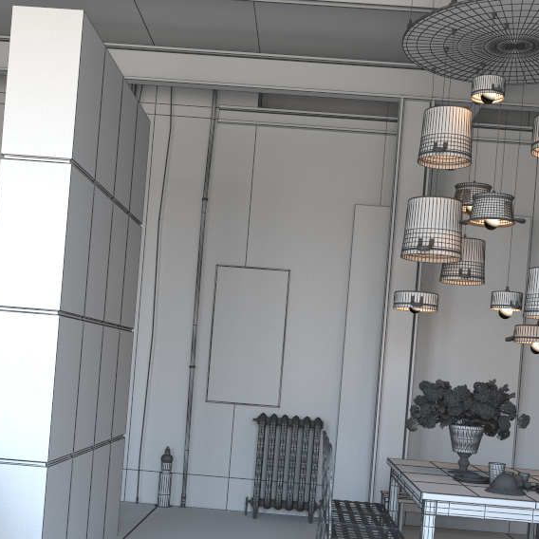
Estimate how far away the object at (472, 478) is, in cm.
523.1
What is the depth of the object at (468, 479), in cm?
523.1
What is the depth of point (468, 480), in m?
5.22
